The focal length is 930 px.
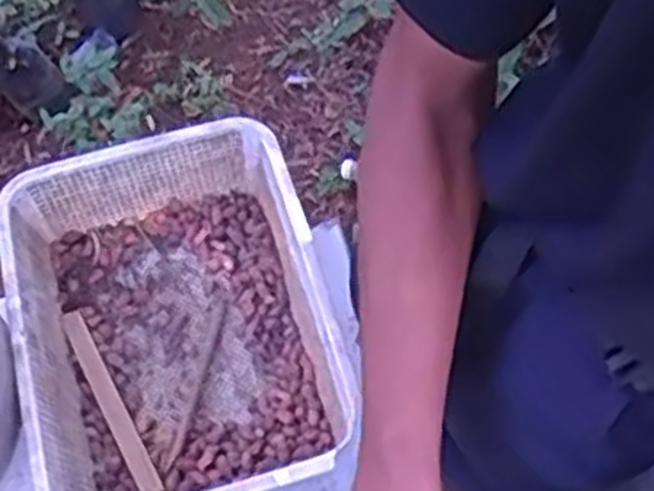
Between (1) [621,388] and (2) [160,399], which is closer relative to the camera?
(1) [621,388]

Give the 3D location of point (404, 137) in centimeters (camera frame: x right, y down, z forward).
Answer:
(3.9, -5.5, 47.5)

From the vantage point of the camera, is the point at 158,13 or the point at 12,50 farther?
the point at 158,13

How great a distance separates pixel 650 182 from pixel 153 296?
484mm

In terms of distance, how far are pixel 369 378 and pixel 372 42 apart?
1.388 m

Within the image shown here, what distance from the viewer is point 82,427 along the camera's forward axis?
2.274 feet

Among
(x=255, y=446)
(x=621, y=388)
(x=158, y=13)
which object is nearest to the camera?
(x=621, y=388)

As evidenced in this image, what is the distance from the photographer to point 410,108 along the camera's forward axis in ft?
1.550

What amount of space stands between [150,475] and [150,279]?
0.540 feet

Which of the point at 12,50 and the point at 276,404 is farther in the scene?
the point at 12,50

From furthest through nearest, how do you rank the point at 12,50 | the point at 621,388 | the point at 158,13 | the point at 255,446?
1. the point at 158,13
2. the point at 12,50
3. the point at 255,446
4. the point at 621,388

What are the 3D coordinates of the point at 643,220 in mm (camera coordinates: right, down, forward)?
(117, -9, 350)

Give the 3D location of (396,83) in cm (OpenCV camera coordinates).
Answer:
(3.6, -8.2, 47.8)

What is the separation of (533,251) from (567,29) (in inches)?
5.81

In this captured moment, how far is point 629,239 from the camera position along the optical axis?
14.15 inches

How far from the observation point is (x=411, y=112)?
47.2cm

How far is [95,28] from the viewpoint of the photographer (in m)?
1.670

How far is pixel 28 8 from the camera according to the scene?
5.518 feet

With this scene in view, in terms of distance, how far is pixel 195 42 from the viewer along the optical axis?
1727 millimetres

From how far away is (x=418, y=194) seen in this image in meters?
0.474

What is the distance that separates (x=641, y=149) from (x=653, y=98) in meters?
0.022

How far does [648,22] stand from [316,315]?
1.271 feet

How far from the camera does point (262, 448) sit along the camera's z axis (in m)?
0.670
